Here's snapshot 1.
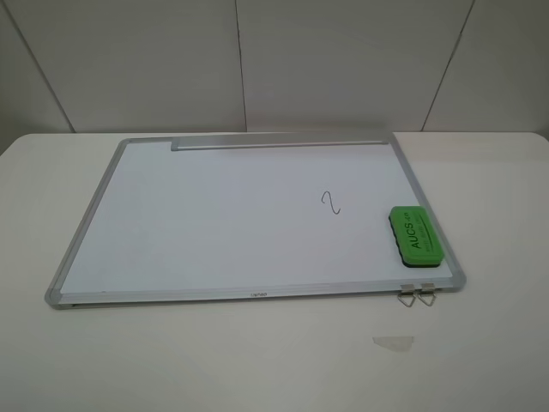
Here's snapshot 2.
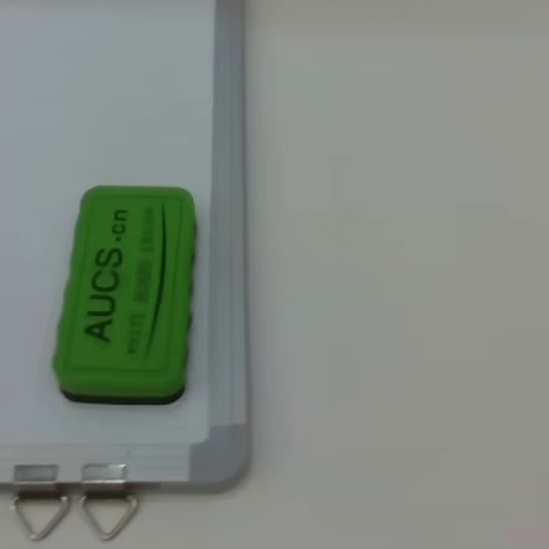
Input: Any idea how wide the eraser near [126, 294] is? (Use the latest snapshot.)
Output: About 5.8 cm.
